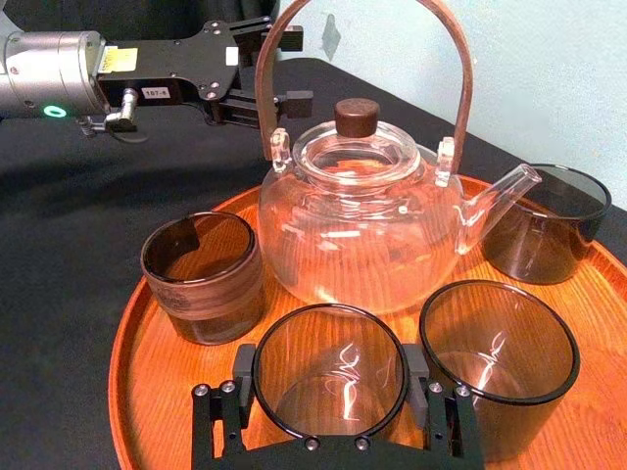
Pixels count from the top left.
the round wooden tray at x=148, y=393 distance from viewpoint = 22.3 centimeters.
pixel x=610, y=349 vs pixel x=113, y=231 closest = Pixel x=610, y=349.
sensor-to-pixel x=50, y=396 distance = 23.2 centimeters.
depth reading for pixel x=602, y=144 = 34.3 centimeters.
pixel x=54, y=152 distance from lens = 50.9 centimeters.
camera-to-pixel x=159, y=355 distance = 24.2 centimeters.
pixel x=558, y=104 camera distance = 36.7 centimeters.
